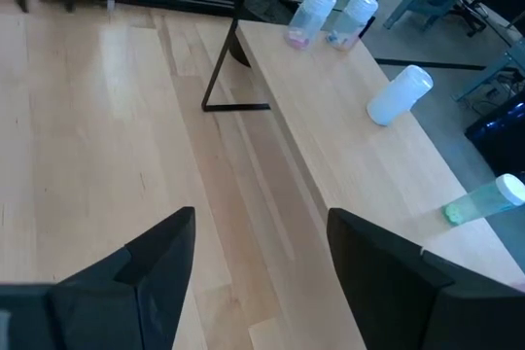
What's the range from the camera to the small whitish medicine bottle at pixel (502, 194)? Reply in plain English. Around 0.265m.
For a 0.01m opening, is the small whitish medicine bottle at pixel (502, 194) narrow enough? no
